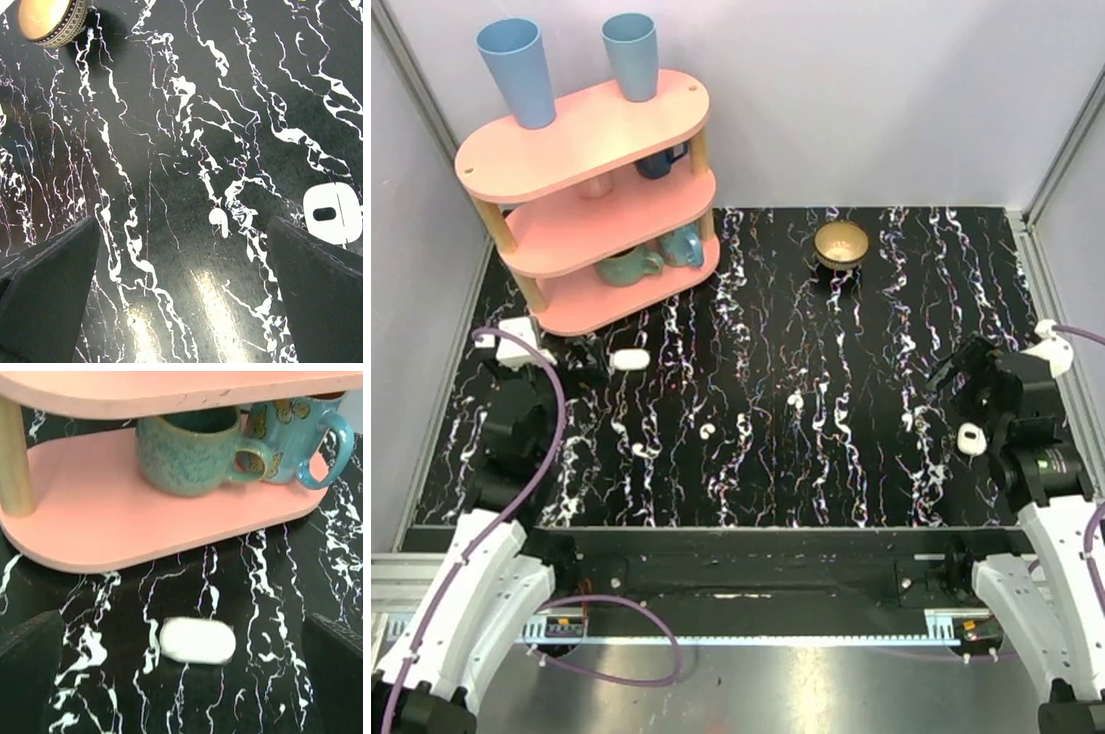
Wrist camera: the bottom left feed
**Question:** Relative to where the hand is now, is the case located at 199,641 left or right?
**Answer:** right

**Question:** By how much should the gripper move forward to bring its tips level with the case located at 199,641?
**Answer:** around 10.4 centimetres

